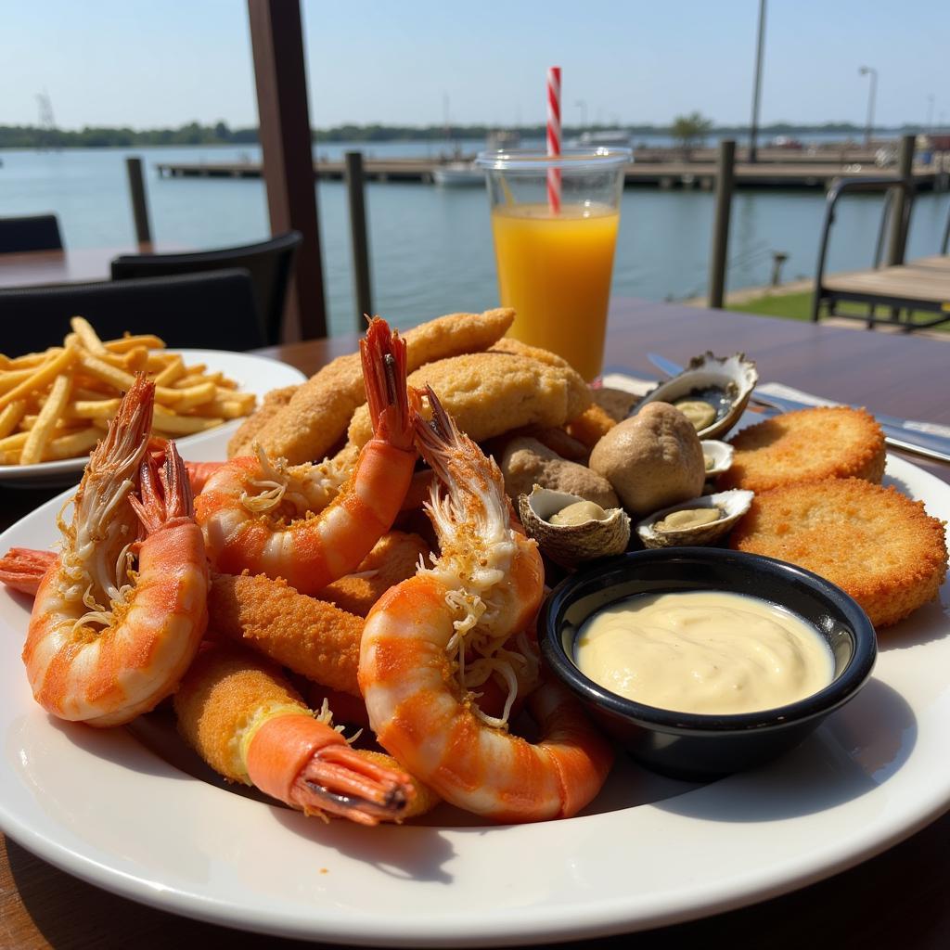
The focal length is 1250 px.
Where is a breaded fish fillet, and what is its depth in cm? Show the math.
Pixel: (348, 391)
Opposite edges: (231, 456), (507, 308)
Size in the image = √((507 − 231)² + (456 − 308)²) = 313 px
Actual size ≈ 11.4 cm
Depth = focal length × actual size ÷ size in the image = 1250 × 11.4 ÷ 313 = 45.5 cm
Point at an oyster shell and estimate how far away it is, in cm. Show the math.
Pixel: (711, 391)
Opposite edges: (636, 405), (757, 381)
Size in the image = √((757 − 636)² + (405 − 381)²) = 123 px
Actual size ≈ 5.0 cm
Depth = focal length × actual size ÷ size in the image = 1250 × 5.0 ÷ 123 = 50.8 cm
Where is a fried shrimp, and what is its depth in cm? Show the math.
Pixel: (462, 651)
Opposite edges: (431, 393), (504, 819)
Size in the image = √((504 − 431)² + (819 − 393)²) = 432 px
Actual size ≈ 11.7 cm
Depth = focal length × actual size ÷ size in the image = 1250 × 11.7 ÷ 432 = 33.9 cm
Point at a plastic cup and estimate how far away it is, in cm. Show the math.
Pixel: (557, 247)
Opposite edges: (549, 156), (587, 380)
Size in the image = √((587 − 549)² + (380 − 156)²) = 227 px
Actual size ≈ 10.9 cm
Depth = focal length × actual size ÷ size in the image = 1250 × 10.9 ÷ 227 = 60.0 cm
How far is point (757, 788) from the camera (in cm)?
32.4
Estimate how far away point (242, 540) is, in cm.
38.0
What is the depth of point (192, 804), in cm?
32.2
